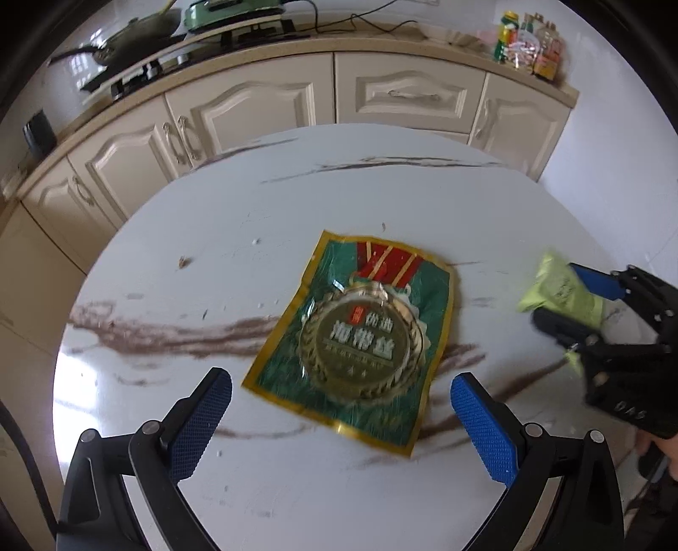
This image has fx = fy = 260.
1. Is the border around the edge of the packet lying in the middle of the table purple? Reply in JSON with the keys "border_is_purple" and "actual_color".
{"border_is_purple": false, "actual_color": "gold"}
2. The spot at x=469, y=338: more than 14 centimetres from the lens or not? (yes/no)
yes
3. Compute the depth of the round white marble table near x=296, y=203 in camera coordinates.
Roughly 26.0 centimetres from the viewpoint.
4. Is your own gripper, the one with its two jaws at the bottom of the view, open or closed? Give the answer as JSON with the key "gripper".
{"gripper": "open"}
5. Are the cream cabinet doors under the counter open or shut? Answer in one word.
Shut
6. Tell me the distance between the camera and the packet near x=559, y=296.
Somewhere near 14.2 centimetres.
